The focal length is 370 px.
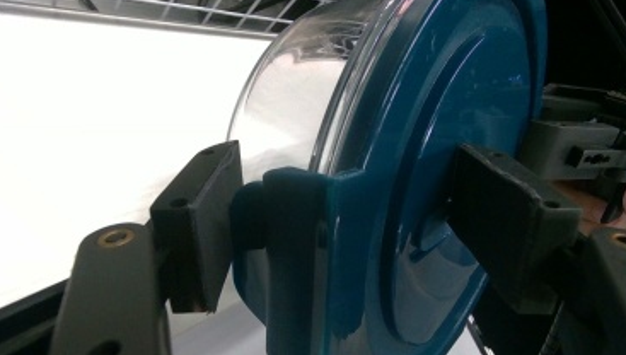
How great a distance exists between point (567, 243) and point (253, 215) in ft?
0.226

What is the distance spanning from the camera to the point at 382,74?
0.077 m

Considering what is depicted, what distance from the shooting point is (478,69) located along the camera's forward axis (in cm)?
10.2

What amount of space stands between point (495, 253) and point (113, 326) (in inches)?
3.13

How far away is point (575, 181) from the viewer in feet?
0.686

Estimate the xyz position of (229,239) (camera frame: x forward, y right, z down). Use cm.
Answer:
(9.3, -2.1, 1.6)

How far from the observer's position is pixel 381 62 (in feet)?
0.255

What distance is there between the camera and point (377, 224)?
85 millimetres

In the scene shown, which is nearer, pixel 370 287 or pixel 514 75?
pixel 370 287

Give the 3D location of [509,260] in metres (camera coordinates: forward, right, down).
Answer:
(0.081, 0.044, 0.018)

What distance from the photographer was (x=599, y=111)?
0.646 feet

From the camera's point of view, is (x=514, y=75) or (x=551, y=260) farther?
(x=514, y=75)

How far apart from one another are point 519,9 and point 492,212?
3.03 inches

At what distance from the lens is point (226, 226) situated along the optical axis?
9.1cm

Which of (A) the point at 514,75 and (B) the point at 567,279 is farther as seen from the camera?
(A) the point at 514,75

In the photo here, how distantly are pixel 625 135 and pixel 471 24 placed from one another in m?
0.106

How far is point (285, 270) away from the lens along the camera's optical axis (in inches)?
3.24

